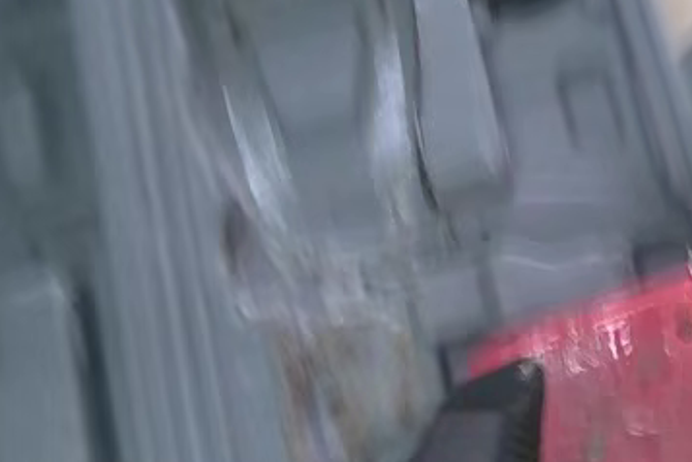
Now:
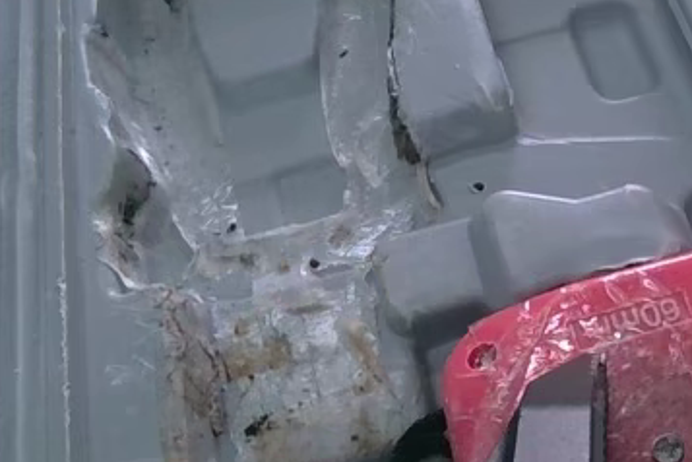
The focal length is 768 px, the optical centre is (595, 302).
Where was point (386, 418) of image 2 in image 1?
[421, 407]
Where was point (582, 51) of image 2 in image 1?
[566, 118]
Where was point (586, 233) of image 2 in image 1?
[560, 286]
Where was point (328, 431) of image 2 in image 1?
[384, 415]
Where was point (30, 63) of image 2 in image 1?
[146, 122]
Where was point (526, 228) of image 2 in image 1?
[518, 281]
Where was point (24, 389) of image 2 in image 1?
[188, 388]
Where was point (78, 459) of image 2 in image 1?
[228, 434]
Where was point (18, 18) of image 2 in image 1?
[130, 79]
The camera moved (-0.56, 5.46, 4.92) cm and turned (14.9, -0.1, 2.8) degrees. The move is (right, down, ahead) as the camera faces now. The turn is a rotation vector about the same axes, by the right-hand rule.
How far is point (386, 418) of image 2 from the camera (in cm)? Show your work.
In image 1: (421, 407)
Lens distortion: small
With the camera's turn undone = (421, 407) rotated by (-14.9, 0.1, -2.8) degrees = (420, 632)
Disparity in y = 632 − 418 = 214 px
Pixels from centre = 632 − 302 = 330 px
Depth = (focal length × move down − pixels from centre × move ahead) ÷ disparity = (768 × 5.46 − 330 × 4.92) ÷ 214 = (4193.28 − 1623.6) ÷ 214 = 2569.68 ÷ 214 = 12.0 cm
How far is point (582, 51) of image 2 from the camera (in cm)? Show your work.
In image 1: (566, 118)
Lens distortion: small
With the camera's turn undone = (566, 118) rotated by (-14.9, 0.1, -2.8) degrees = (564, 323)
Disparity in y = 323 − 51 = 272 px
Pixels from centre = 323 − 302 = 21 px
Depth = (focal length × move down − pixels from centre × move ahead) ÷ disparity = (768 × 5.46 − 21 × 4.92) ÷ 272 = (4193.28 − 103.32) ÷ 272 = 4089.96 ÷ 272 = 15.0 cm
